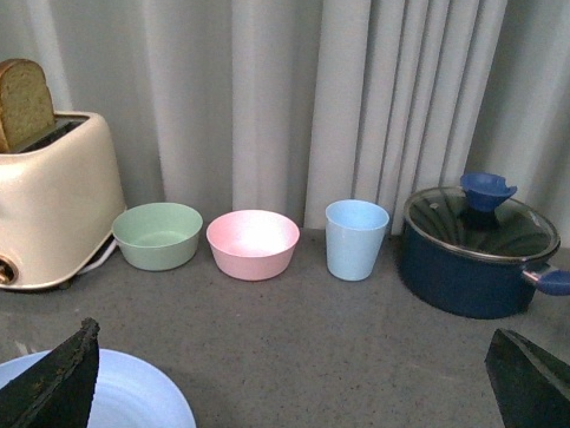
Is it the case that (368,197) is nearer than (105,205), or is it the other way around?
(105,205)

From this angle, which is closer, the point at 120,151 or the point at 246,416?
the point at 246,416

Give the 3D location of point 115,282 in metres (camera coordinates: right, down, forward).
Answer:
(-0.207, 0.083, 0.556)

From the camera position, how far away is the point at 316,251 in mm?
638

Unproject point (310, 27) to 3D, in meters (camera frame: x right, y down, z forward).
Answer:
(0.030, -0.225, 0.580)

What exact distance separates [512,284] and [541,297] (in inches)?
3.73

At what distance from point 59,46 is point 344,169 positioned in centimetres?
39.8

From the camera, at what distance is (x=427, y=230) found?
529mm

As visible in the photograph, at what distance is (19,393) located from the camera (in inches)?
2.83

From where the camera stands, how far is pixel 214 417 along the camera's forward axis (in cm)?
39.4

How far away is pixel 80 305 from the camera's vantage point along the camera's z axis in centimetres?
51.5

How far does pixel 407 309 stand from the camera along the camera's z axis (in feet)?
1.776

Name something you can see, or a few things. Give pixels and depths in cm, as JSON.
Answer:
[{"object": "blue lidded pot", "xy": [479, 250], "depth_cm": 49.5}]

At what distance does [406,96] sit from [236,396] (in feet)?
1.298

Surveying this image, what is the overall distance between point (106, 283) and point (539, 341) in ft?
1.604

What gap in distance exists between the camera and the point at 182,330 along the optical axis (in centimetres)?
49.1

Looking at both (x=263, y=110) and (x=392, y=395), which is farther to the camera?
(x=263, y=110)

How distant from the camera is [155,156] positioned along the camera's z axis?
68.8 cm
